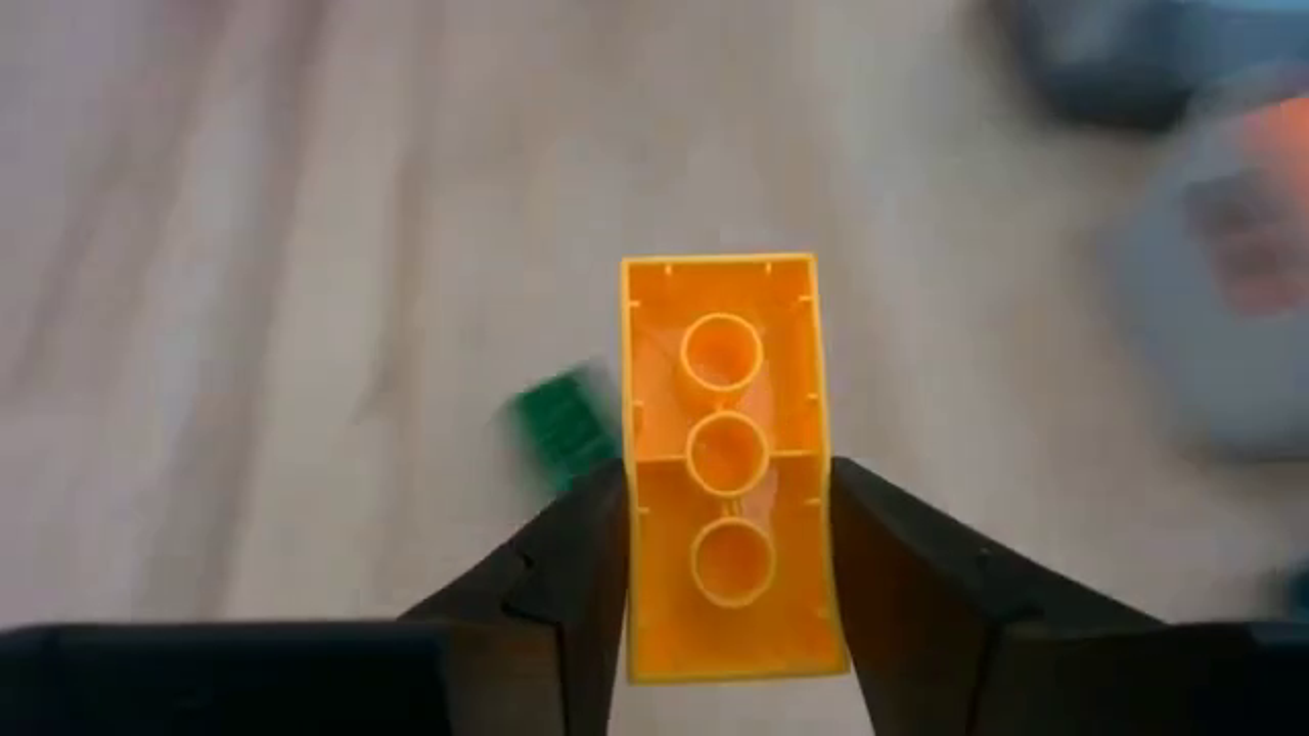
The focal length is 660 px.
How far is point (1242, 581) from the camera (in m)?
0.246
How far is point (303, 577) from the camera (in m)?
0.201
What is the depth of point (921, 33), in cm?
35.8
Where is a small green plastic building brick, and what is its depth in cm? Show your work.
Position in the image: (565, 422)
Edge pixels: (529, 449), (606, 411)
Span in the image = sqrt((606 - 529)**2 + (449 - 411)**2) = 86 px
Actual span ~ 2.7 cm
Distance from the camera = focal length * actual span / span in the image = 660 * 2.7 / 86 = 20.7 cm
